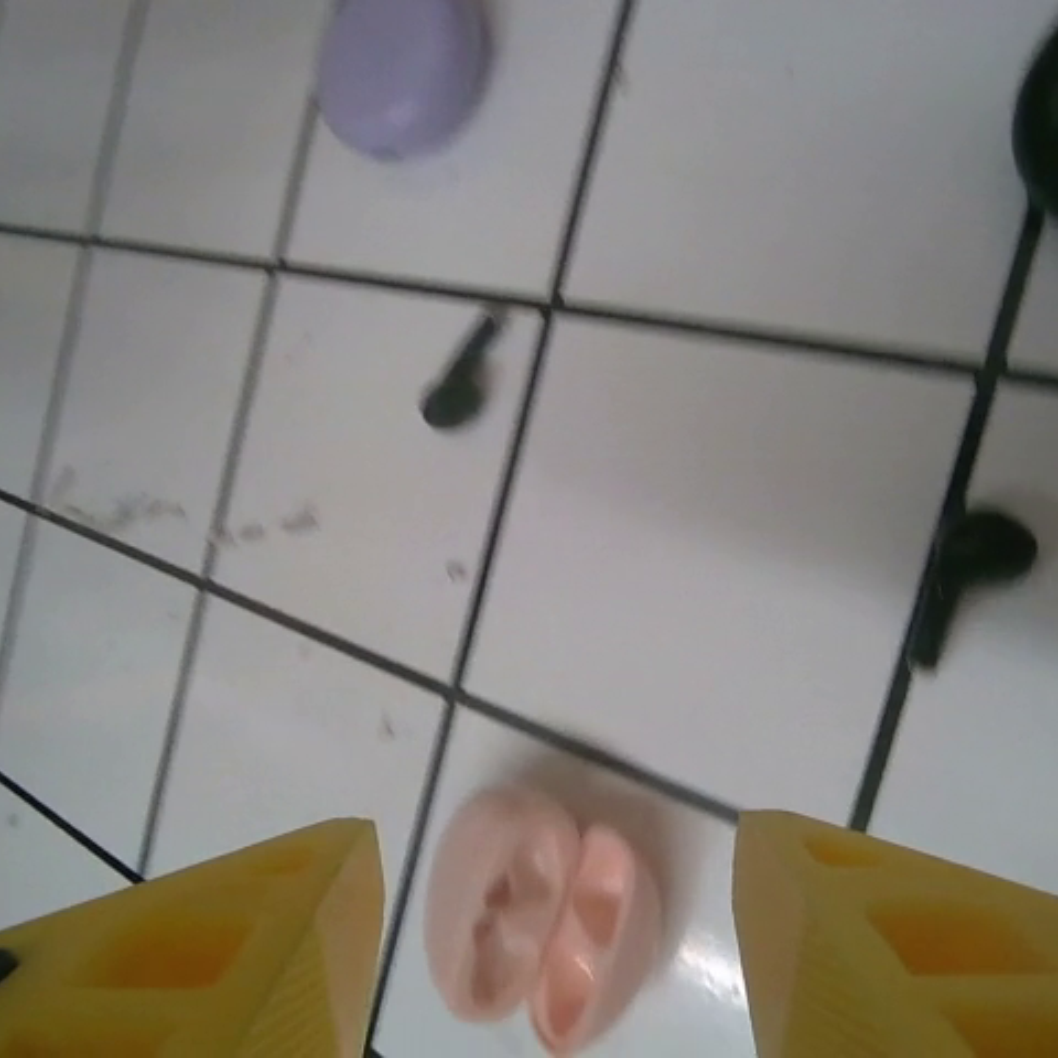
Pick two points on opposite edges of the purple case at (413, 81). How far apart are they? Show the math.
Real size ≈ 4.8 cm
Endpoints: (318, 81), (488, 81)
Apparent size = 488 - 318 = 170 px
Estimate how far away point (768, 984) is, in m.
0.079
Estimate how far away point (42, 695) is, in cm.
31.1
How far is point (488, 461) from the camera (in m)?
0.221
